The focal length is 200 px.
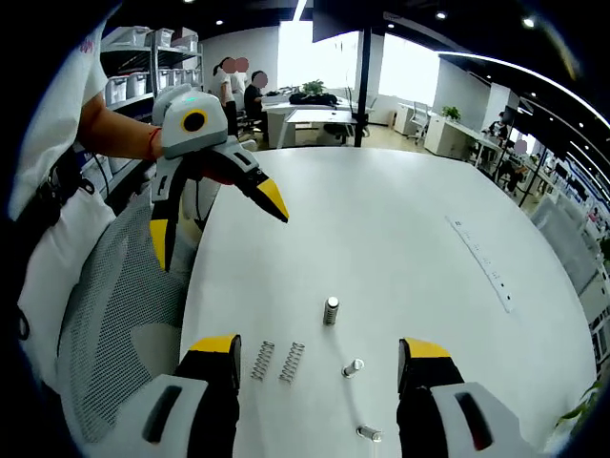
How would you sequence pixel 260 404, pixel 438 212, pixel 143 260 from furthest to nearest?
1. pixel 438 212
2. pixel 143 260
3. pixel 260 404

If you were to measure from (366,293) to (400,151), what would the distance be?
0.73m

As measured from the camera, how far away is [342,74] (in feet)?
10.09

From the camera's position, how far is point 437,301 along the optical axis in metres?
0.28

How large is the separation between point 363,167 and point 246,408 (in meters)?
0.66

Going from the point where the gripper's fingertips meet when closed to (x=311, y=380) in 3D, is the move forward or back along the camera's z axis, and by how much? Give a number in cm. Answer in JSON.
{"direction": "forward", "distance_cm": 8.0}

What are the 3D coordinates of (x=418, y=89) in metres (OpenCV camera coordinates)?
(2.519, -3.727, 3.290)

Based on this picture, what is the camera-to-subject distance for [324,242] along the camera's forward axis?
36.3cm

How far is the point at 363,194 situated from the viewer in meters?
0.48

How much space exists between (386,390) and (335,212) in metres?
0.34

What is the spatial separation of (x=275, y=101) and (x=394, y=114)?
131.67 inches

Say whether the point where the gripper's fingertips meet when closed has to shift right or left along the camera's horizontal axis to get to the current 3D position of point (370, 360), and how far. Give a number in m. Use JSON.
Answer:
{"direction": "right", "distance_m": 0.068}

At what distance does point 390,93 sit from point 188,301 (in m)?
5.18

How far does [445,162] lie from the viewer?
2.442 feet

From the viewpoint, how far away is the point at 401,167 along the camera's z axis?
0.63 metres

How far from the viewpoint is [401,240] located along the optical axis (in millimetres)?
374

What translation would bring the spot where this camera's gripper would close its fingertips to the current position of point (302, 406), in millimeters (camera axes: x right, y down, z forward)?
(-17, 128, 55)

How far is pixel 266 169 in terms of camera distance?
565mm

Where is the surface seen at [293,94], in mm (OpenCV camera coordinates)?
(-232, -1662, 1794)

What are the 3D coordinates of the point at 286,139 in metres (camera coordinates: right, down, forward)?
(-0.373, -1.418, 2.464)

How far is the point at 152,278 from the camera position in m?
0.25

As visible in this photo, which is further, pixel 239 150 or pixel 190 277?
pixel 190 277

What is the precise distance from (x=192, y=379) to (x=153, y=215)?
0.15 metres

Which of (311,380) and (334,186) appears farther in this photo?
(334,186)

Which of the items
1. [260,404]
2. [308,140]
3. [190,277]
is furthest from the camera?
[308,140]

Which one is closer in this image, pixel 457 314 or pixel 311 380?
pixel 311 380

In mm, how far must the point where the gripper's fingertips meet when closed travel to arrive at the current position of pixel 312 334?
135
